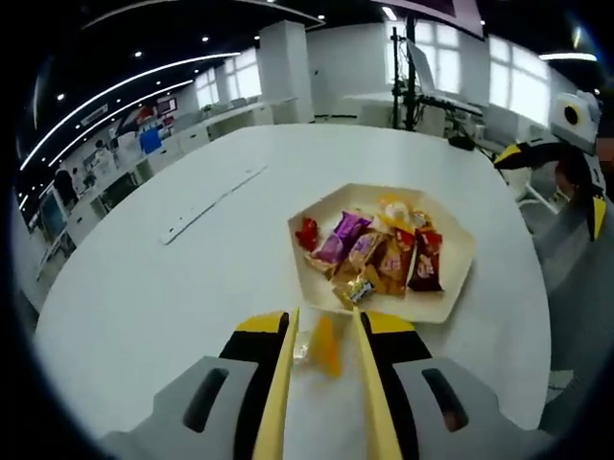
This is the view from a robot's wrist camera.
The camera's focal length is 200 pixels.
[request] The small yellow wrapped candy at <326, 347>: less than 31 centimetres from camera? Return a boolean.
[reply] True
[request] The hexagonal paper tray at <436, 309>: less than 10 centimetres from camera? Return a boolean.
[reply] False
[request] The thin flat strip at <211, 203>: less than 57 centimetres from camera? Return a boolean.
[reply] True
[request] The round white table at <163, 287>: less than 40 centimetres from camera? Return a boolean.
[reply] True
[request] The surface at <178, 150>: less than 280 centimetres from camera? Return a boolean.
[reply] True
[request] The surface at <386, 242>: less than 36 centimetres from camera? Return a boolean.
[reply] True
